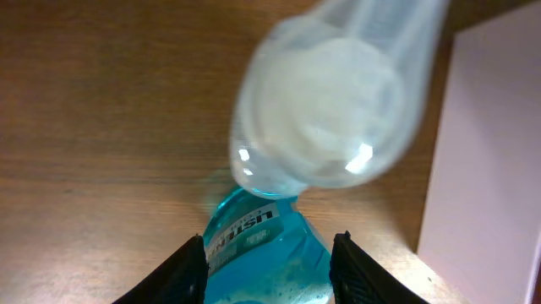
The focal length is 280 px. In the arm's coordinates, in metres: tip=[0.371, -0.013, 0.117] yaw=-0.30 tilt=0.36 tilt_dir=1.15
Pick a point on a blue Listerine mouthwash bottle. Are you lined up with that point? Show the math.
Blue Listerine mouthwash bottle: at (267, 253)
Where the gripper would land: (268, 249)
Offset right in the picture ~ -0.001 m
Offset up in the picture ~ 0.000 m
Picture right, in the arm's axes = (cos(yaw), sin(yaw)) = (cos(-0.30), sin(-0.30)) = (0.955, -0.296)
Picture up, in the arm's axes = (-sin(yaw), cos(yaw)) = (0.296, 0.955)
Move = offset right * picture right + offset up * picture up = -0.001 * (0.955, -0.296) + 0.000 * (0.296, 0.955) = (-0.001, 0.000) m
Target = tip + move = (0.371, -0.013) + (-0.001, 0.000) = (0.370, -0.013) m
Length of the move = sqrt((-0.001)**2 + 0.000**2) = 0.001 m
Lined up (within 0.02 m)? 0.001 < 0.02, so yes
